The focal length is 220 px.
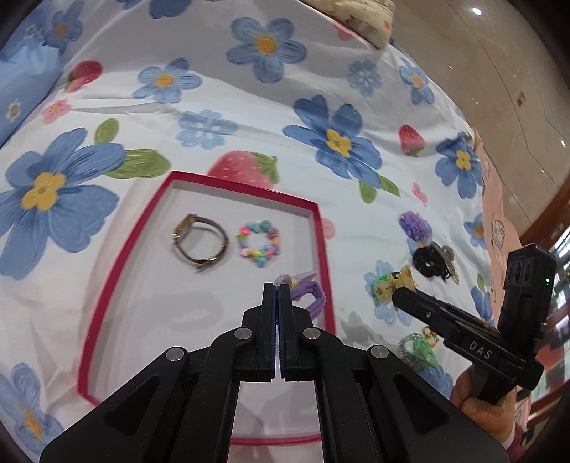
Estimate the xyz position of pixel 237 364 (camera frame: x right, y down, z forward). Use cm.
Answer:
(-1.3, 4.5, 6.5)

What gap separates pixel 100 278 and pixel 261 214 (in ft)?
0.698

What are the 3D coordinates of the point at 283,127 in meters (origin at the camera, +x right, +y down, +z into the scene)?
(0.018, -0.228, 0.431)

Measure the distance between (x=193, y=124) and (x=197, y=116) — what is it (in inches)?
0.70

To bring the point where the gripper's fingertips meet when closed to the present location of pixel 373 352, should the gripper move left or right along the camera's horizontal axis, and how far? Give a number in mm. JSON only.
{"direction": "right", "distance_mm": 35}

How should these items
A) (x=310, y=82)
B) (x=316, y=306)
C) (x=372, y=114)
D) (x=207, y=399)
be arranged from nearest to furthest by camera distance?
(x=207, y=399), (x=316, y=306), (x=310, y=82), (x=372, y=114)

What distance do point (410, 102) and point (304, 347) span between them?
71.4cm

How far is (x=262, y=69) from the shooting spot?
37.7 centimetres

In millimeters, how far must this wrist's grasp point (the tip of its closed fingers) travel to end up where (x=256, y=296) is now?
94

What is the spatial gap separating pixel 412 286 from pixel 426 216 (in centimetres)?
44.4

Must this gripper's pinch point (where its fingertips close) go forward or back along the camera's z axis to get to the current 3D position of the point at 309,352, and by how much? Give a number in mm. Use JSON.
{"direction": "back", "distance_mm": 58}

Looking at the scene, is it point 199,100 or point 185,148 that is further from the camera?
point 199,100

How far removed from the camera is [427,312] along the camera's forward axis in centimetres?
13.6

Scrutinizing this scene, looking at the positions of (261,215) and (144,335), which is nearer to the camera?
(144,335)

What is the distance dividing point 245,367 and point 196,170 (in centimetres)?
30.8

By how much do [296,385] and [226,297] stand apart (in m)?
0.110

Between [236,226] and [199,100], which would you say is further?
[199,100]

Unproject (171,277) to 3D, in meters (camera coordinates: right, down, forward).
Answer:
(-0.102, 0.043, 0.197)

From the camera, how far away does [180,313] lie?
179 millimetres

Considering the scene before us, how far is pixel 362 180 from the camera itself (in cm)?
45.1

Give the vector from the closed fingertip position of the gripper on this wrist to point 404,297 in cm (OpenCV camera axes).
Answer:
(11.0, 1.8, 2.6)

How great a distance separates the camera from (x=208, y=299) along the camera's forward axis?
19.9cm

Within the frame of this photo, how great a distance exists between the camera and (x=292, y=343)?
2.89 inches

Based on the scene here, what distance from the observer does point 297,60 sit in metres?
0.379

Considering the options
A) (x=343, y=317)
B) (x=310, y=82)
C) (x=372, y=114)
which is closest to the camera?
(x=343, y=317)

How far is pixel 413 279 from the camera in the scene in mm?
318

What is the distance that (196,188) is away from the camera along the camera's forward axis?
0.920ft
